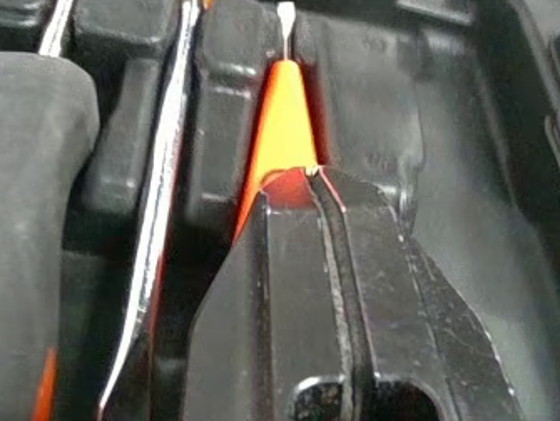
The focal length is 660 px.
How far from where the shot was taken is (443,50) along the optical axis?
0.539 ft

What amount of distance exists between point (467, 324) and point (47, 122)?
0.064m

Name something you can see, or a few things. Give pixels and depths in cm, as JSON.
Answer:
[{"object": "pen", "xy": [274, 132], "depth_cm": 11.4}]

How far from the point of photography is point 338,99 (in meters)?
0.121

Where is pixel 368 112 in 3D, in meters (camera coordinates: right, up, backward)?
(0.016, 0.018, -0.121)

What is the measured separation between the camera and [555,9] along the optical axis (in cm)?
15.8

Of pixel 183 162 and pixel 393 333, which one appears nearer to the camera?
pixel 393 333

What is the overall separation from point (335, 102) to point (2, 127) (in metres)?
0.058

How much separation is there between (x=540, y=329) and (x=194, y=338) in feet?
0.283

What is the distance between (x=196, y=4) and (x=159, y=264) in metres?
0.055

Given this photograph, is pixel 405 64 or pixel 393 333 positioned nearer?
pixel 393 333

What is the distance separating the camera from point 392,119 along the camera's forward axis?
0.401 feet

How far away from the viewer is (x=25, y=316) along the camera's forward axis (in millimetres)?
80

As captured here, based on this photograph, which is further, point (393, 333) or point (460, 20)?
point (460, 20)

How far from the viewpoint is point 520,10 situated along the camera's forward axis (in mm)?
155

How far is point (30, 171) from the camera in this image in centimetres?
9.0

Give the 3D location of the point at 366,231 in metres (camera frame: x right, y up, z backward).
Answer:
(0.010, -0.002, -0.075)

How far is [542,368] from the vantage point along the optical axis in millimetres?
125
